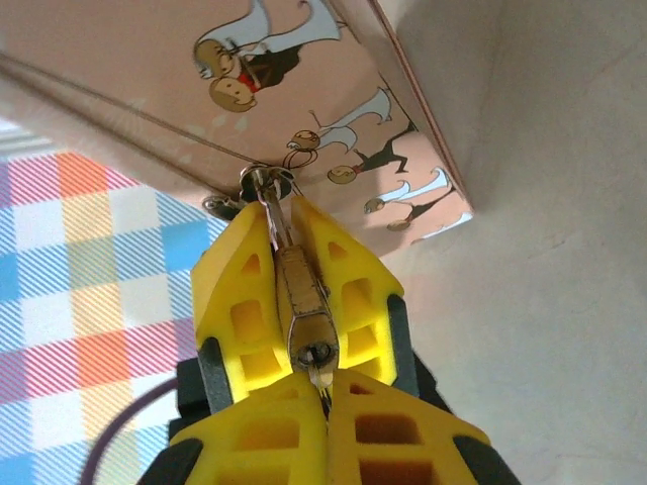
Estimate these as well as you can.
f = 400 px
> Pixel (553,264) closer than 21 cm to the lens? Write 1 for yes and 0 for no.
1
> How far is pixel (514,20) from me, looking through this camera?
16.2 cm
> What depth would a depth sensor at the camera report for pixel (368,271)?
10.8 cm
> Is pixel (453,318) more than 50 cm from where the picture was taken? Write 1 for yes and 0 for no.
0
